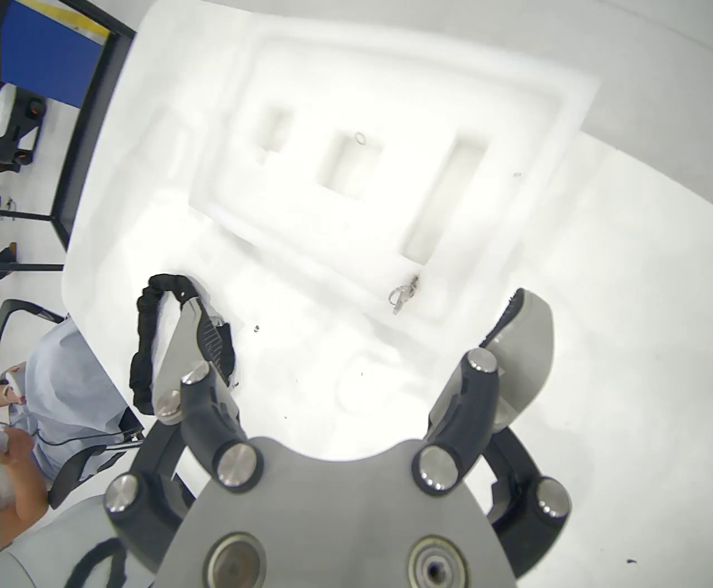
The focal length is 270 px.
**Question:** Quick one: the spot at <137, 61> nearer the lens than the white foam tray seen at <501, 112>?
**Answer:** no

**Question:** Could you estimate how far the spot at <315, 224> is from the camera (centimetres)?
**Answer:** The range from the camera to the spot at <315, 224> is 23.9 cm.

**Question:** In this picture, how far from the camera is the spot at <229, 296> (centimetres)?
**Answer:** The camera is separated from the spot at <229, 296> by 32.4 cm.

**Question:** For this image, determine the depth of the spot at <267, 411>. (in centimetres)
**Answer:** The distance from the camera to the spot at <267, 411> is 30.4 cm.

**Question:** Find which of the spot at <631, 337> and the spot at <345, 35> lies farther from the camera.
**Answer:** For the spot at <631, 337> versus the spot at <345, 35>, the deeper object is the spot at <345, 35>.

**Question:** How far into the scene is the small metal key seen at <402, 293>, counting from the camera (centimetres)?
**Answer:** The small metal key seen at <402, 293> lies at roughly 20.6 cm from the camera.

**Question:** Give me the depth of the spot at <585, 207>. (in centimetres)
**Answer:** From where the picture was taken, the spot at <585, 207> is about 18.4 cm away.

